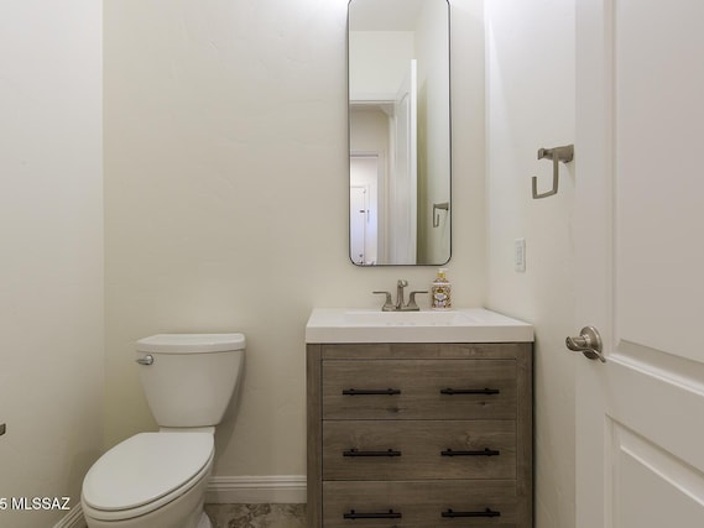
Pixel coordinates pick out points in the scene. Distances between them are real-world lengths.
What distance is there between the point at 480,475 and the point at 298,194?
1.31 meters

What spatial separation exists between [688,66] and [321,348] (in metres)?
1.13

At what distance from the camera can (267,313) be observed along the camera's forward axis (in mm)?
1875

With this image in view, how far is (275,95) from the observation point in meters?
1.87

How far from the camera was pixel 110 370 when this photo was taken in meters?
1.88

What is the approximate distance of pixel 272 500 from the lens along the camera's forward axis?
186cm

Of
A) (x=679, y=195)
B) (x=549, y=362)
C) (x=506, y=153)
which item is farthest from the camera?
(x=506, y=153)

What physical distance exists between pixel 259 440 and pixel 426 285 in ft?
3.36

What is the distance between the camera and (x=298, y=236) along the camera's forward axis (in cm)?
188

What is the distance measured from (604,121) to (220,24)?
171cm

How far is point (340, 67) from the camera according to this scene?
6.15ft

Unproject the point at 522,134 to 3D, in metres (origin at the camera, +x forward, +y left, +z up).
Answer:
(1.48, -0.60, 0.46)

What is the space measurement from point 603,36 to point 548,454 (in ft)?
3.79

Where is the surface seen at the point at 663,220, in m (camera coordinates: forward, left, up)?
(0.64, -0.48, 0.07)

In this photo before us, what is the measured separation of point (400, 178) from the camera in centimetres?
188

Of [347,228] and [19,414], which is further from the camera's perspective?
[347,228]

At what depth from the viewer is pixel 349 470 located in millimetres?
1382

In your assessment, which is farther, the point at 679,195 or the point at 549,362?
the point at 549,362

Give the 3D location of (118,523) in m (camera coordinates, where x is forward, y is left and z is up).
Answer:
(1.10, 0.61, -0.68)

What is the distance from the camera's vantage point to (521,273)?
1509mm

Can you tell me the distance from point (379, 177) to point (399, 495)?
1257 millimetres

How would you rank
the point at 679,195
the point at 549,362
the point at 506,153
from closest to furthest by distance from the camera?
the point at 679,195, the point at 549,362, the point at 506,153

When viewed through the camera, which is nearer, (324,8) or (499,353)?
(499,353)
